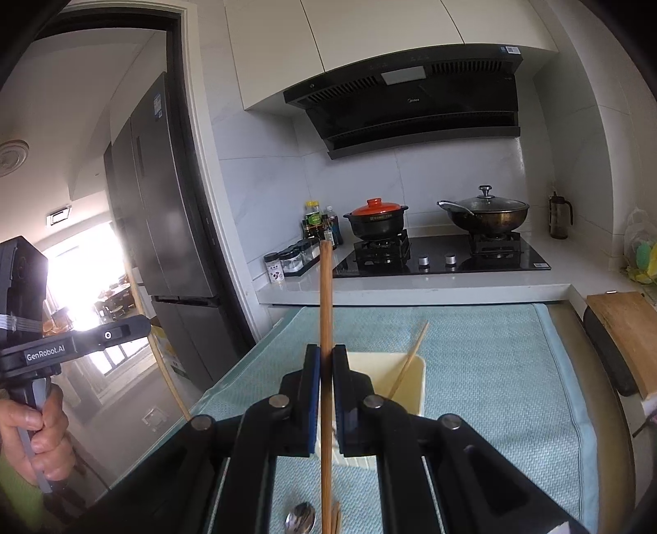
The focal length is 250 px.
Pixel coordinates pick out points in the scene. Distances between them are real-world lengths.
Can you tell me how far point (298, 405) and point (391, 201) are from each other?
117.7 cm

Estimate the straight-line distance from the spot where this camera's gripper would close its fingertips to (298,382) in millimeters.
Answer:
38

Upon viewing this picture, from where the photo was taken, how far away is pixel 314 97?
2.504 ft

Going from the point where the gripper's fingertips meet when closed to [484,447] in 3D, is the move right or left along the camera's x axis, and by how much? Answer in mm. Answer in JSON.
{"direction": "right", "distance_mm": 45}

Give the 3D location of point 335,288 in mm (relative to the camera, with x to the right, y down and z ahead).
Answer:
(32, 14, 768)

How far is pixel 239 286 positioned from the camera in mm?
852

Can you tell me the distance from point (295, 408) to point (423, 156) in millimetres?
1172

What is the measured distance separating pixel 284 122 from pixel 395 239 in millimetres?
814

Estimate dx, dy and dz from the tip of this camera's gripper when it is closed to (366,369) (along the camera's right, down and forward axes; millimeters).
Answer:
(61, 91, 230)

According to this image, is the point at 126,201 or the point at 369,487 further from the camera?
the point at 126,201

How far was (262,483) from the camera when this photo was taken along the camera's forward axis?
0.149 ft

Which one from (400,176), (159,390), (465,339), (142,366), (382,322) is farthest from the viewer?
(142,366)

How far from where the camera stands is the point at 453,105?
2.264 feet

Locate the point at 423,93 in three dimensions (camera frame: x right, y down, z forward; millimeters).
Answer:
(374, -720, 696)

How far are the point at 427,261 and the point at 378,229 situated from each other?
228mm

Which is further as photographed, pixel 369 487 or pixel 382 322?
pixel 382 322

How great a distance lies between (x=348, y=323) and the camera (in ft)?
2.209

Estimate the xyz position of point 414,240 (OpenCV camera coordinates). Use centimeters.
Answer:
(38.7, -18.8, 103.7)

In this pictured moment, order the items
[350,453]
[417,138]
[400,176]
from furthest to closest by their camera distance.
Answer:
[400,176], [417,138], [350,453]

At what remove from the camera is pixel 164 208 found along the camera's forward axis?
0.904m

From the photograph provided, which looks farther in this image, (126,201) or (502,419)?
(126,201)

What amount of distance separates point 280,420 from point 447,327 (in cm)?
56.0

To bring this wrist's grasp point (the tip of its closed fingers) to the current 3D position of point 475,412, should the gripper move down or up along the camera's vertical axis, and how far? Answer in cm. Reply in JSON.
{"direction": "down", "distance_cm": 17.1}

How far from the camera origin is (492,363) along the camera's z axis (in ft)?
1.302

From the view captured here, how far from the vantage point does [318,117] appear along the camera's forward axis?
900mm

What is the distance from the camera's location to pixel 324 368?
11.2 cm

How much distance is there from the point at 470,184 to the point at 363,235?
568 mm
